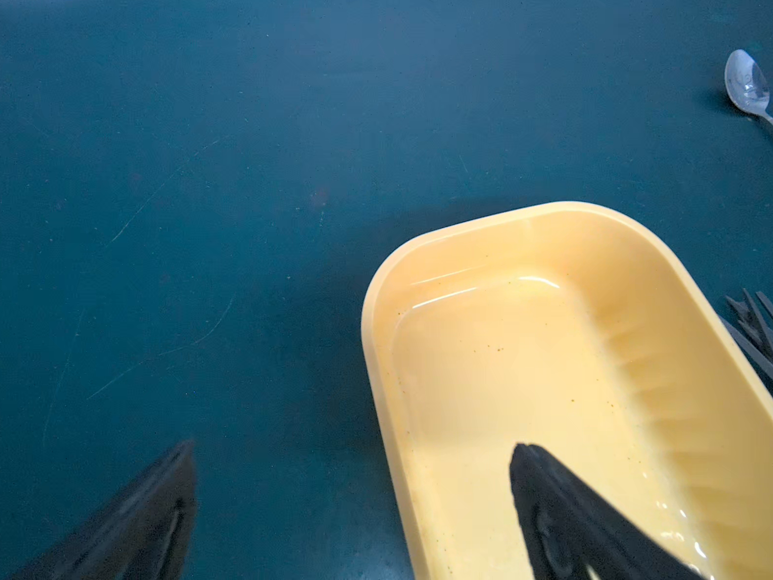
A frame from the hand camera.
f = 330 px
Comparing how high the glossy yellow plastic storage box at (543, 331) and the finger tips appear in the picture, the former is higher.
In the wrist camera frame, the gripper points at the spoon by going up.
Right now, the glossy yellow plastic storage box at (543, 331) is 17.1 cm from the gripper tips.
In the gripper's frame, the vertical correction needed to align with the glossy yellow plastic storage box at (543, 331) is 3.8 cm down.
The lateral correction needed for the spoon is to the right.
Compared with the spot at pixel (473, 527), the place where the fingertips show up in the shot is higher.
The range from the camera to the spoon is 27.8 cm.
